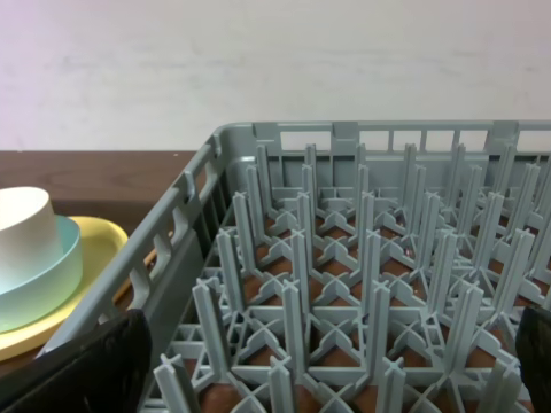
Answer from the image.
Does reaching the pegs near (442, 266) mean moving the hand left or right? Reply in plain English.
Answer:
Horizontally, the pegs near (442, 266) are offset from the gripper to the right.
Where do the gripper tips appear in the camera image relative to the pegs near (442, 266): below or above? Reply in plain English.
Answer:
The gripper tips appear below the pegs near (442, 266) in the camera image.
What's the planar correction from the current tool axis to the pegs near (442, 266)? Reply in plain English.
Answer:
To line the gripper up with the pegs near (442, 266) in its own frame, it should move 8.8cm to the right and 9.0cm down.
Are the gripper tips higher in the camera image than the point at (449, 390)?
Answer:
Yes.
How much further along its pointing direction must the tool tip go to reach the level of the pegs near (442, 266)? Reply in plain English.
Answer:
Along the gripper's pointing direction, the pegs near (442, 266) lie ahead of the fingertips by 16.8cm.
